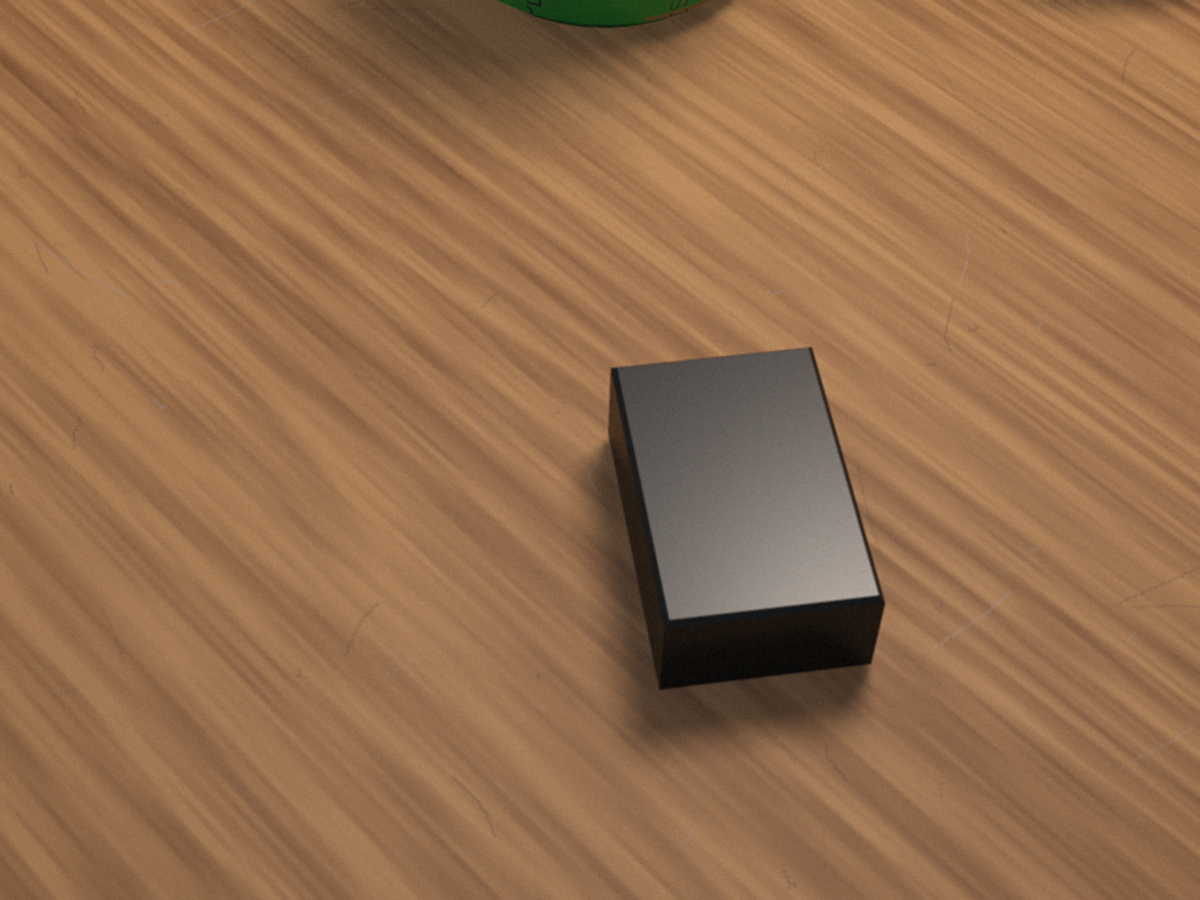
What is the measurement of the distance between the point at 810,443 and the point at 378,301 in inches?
3.99

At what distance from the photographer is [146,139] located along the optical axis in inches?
17.60

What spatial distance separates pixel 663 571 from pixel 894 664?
48mm

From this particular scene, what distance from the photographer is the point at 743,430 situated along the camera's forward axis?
1.220 feet

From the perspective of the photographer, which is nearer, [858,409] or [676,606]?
[676,606]

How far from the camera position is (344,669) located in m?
0.364

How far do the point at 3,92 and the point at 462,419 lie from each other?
141mm

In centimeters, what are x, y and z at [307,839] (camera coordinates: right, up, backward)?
(-4.9, -6.6, -34.3)

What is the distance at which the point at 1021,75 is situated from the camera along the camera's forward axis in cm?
46.6

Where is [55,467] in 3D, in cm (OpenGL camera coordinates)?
(-10.5, -0.3, -39.1)

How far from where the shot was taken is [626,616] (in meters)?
0.372

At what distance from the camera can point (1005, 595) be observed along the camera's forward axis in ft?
1.237

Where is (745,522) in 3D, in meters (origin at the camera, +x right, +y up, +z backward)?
(0.026, -0.013, -0.359)

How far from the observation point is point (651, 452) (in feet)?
1.208

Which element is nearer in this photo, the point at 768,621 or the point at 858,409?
the point at 768,621

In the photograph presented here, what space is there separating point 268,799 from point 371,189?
0.148 meters

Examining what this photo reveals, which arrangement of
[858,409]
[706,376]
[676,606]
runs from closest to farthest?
1. [676,606]
2. [706,376]
3. [858,409]

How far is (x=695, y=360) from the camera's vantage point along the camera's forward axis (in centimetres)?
38.2

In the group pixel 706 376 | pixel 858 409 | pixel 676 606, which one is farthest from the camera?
pixel 858 409

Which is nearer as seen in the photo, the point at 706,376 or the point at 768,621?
the point at 768,621

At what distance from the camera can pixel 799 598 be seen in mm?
349

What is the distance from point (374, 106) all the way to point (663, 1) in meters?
0.070

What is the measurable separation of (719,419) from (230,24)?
17.3cm
